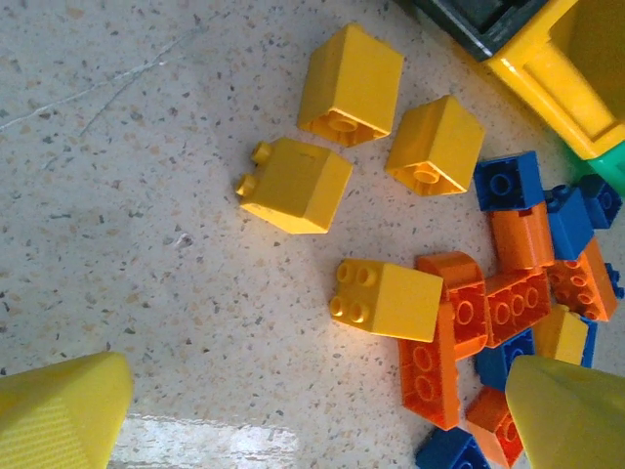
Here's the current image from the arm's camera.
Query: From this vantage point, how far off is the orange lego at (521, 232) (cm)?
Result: About 23.0 centimeters.
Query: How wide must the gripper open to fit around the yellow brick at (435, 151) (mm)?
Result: Something like 43 millimeters.
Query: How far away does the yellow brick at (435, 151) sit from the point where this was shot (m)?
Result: Somewhere near 0.182 meters.
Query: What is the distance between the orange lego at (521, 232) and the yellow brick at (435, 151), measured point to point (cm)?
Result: They're about 9.2 centimeters apart.
